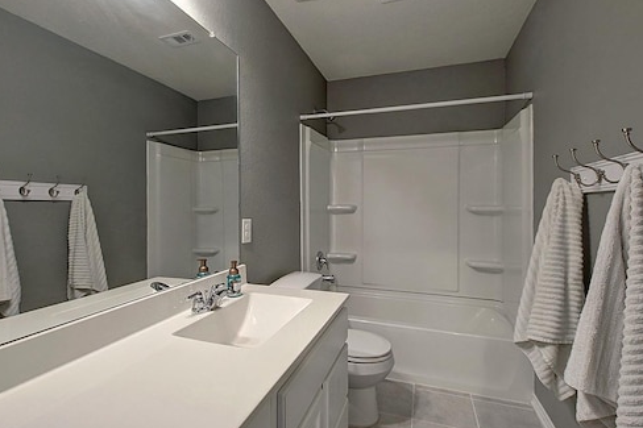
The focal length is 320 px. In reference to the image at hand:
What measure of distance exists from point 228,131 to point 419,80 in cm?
207

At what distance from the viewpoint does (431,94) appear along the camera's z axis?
282 cm

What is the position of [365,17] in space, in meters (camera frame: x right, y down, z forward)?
(0.28, -1.26, 1.99)

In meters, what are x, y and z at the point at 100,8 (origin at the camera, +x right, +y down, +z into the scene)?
(-0.67, -0.62, 0.88)

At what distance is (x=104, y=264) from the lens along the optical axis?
95cm

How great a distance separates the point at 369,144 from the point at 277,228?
1.44 metres

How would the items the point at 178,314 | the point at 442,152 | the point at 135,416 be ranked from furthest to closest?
the point at 442,152 → the point at 178,314 → the point at 135,416

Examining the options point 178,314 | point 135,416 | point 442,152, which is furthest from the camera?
point 442,152

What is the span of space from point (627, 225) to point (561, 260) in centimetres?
41

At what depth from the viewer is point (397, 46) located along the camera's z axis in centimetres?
238

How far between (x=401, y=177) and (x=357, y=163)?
0.41 meters

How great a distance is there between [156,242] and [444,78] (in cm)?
267

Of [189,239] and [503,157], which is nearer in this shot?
[189,239]

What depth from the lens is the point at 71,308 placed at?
33.0 inches

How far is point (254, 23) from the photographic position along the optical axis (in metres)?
1.68

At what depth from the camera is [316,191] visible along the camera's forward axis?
2703 millimetres

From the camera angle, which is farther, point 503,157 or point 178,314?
point 503,157

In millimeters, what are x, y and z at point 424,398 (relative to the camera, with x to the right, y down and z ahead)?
(655, 1176, 2226)

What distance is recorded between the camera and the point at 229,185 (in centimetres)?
149

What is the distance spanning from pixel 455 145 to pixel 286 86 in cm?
157

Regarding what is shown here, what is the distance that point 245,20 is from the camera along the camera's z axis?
1594 millimetres

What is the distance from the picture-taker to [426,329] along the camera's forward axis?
2.34 meters

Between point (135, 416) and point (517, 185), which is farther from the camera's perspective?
point (517, 185)
